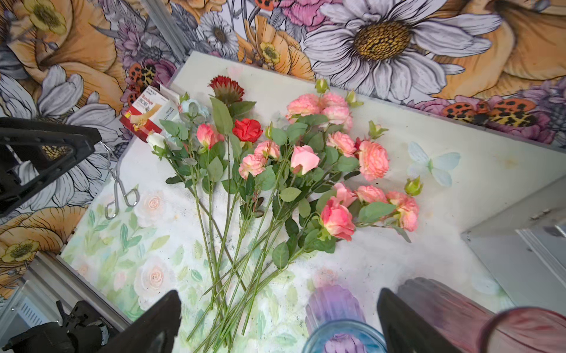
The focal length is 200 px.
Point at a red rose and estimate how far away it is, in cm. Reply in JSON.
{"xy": [248, 131], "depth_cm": 49.4}
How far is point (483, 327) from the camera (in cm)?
18.7
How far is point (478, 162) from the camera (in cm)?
42.2
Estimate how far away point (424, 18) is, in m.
0.334
